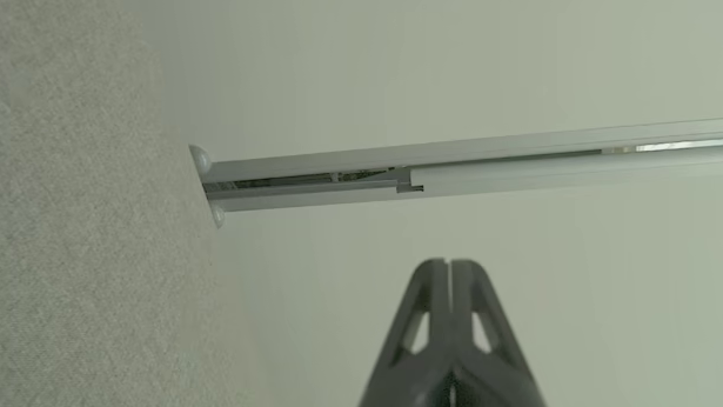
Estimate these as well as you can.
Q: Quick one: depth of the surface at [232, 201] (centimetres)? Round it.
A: 79cm.
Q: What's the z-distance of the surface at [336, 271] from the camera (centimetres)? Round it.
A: 83cm.
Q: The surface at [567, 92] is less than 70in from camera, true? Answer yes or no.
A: Yes.
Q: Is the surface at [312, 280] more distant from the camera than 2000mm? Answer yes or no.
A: No.
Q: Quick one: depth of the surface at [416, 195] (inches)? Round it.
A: 30in.
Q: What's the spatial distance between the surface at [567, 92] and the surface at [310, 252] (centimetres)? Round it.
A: 40cm.
